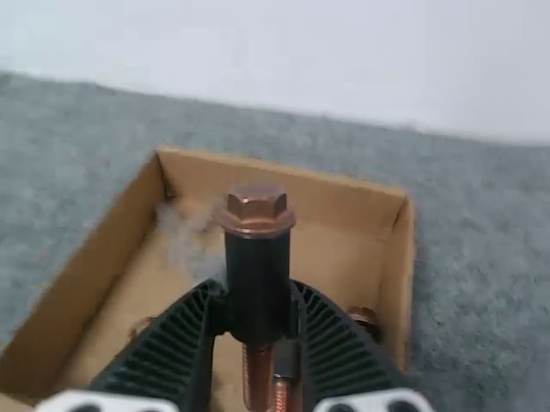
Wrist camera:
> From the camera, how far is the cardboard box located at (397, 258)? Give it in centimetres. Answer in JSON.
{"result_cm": 20.1}
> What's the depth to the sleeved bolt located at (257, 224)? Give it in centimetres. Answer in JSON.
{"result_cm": 10.4}
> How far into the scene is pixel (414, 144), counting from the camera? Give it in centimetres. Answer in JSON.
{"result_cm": 30.3}
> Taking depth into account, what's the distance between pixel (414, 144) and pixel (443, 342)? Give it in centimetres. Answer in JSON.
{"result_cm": 15.8}
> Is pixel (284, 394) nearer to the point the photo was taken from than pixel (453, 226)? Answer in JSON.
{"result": true}
